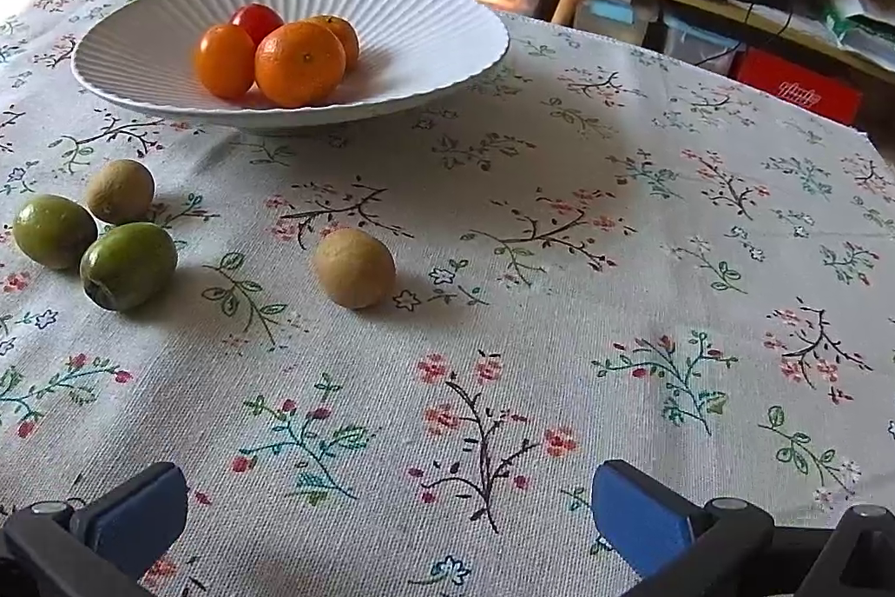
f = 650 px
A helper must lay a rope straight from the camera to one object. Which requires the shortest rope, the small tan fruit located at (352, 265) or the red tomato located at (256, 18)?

the small tan fruit

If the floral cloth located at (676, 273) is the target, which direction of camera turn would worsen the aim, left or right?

left

